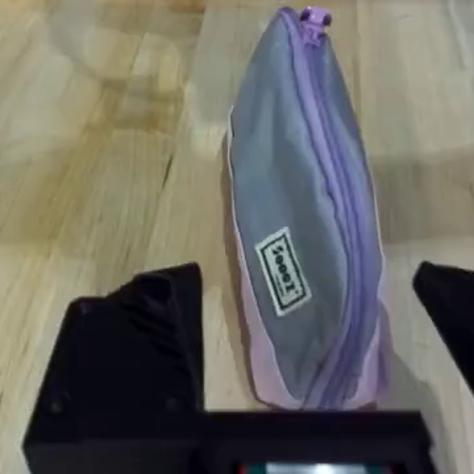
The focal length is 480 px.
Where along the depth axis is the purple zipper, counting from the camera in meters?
~0.207 meters

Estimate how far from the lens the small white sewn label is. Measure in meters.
~0.228 meters

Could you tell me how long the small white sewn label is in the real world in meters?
~0.038 meters

